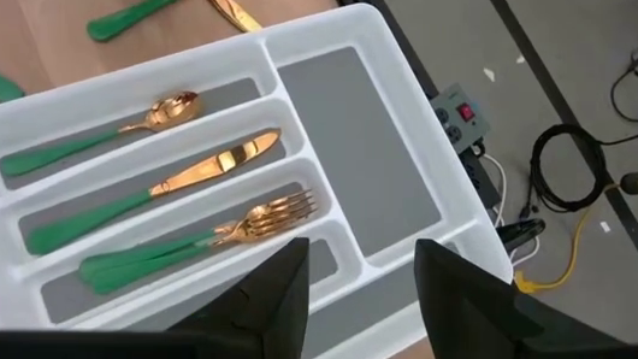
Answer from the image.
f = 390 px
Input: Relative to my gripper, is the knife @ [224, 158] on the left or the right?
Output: Left, I think.
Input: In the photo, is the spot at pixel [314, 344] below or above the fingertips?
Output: The spot at pixel [314, 344] appears below the fingertips in the photo.
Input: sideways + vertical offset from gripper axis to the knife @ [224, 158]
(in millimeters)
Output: Shift 107 millimetres to the left and 48 millimetres down.
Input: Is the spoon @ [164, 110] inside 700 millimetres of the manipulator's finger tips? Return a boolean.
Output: True
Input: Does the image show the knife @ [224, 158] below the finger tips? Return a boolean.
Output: False.
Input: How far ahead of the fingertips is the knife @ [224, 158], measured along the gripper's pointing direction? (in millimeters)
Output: 253 millimetres or so.
